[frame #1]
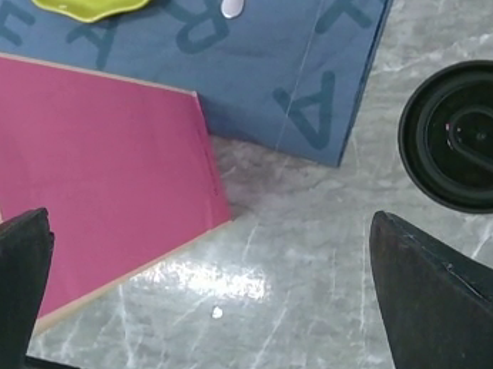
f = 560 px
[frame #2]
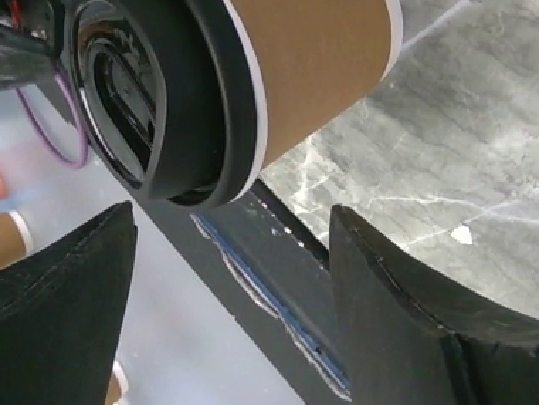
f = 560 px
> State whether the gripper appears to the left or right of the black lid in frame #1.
Left.
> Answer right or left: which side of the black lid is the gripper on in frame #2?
Right.
